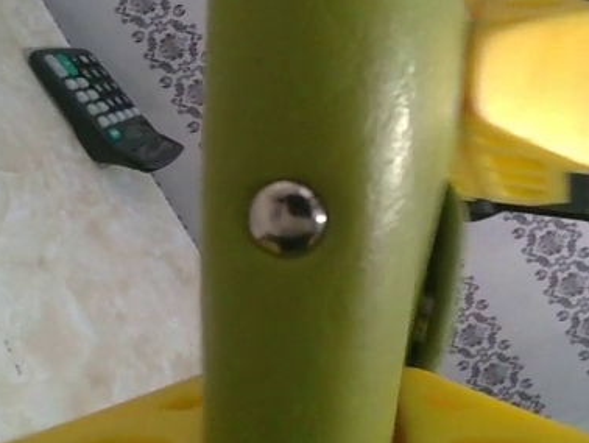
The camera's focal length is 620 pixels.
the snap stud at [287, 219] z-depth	0.051 m
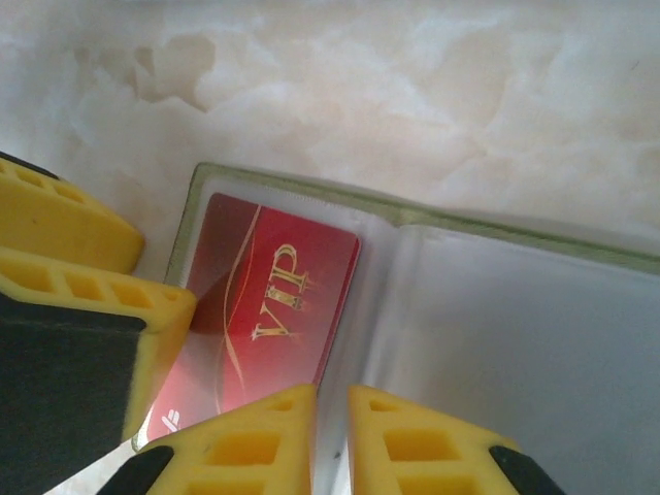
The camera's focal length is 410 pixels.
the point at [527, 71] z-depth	0.103 m
